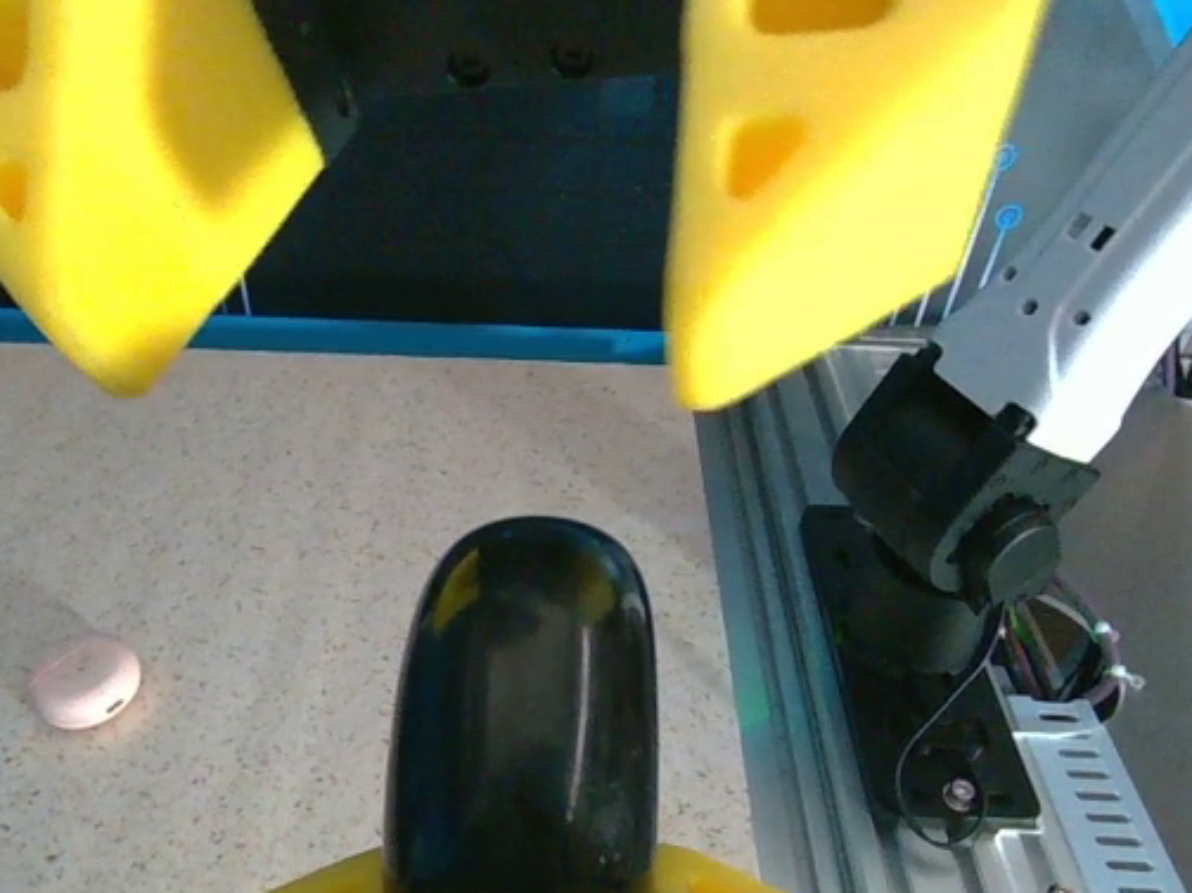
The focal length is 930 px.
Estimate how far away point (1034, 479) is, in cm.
34.0
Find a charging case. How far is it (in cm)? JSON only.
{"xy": [517, 806], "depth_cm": 5.9}
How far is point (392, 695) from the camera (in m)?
0.437
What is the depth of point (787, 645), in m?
0.466
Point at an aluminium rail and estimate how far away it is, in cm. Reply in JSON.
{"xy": [816, 782], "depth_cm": 41.1}
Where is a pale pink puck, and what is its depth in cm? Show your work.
Location: (86, 685)
Edges: (46, 720), (125, 642)
Span in pixels = sqrt((125 - 46)^2 + (720 - 642)^2) = 111 px
Real span: about 4.8 cm
Depth = focal length * real span / span in pixels = 930 * 4.8 / 111 = 40.2 cm
